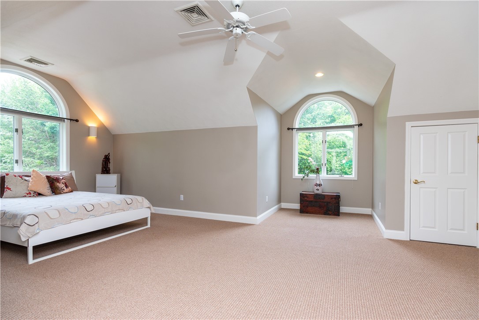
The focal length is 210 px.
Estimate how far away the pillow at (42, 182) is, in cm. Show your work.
Endpoints: (28, 185), (53, 194)
Actual size ≈ 48.3 cm
Apparent size = √((53 - 28)² + (194 - 185)²) = 27 px
Distance = focal length · actual size / apparent size = 210 · 48.3 / 27 = 375.7 cm
